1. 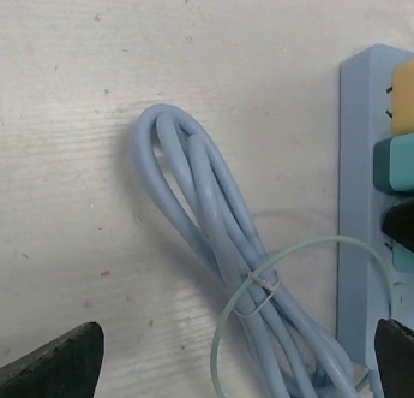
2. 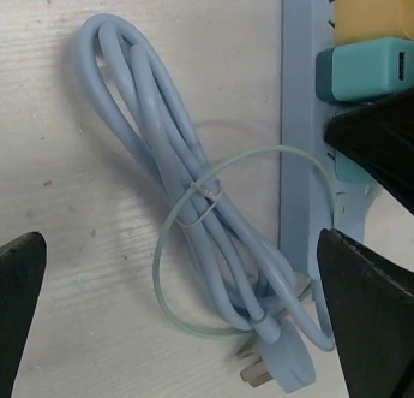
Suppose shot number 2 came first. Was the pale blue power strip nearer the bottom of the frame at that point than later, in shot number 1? no
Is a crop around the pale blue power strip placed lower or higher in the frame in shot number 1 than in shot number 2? lower
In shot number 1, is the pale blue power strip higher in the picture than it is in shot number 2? no
